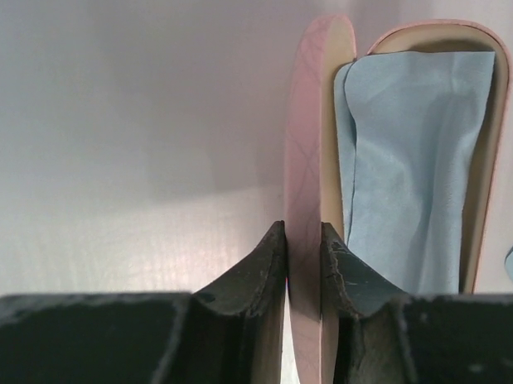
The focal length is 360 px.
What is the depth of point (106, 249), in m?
0.156
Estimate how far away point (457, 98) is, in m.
0.161
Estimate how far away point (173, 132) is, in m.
0.151
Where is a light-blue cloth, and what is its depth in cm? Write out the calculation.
Pixel: (405, 170)
Opposite edges: (340, 169), (467, 173)
Apparent span = √((467 - 340)² + (173 - 169)²) = 127 px
True span ≈ 5.9 cm
Depth = focal length · true span / apparent span = 360 · 5.9 / 127 = 16.7 cm
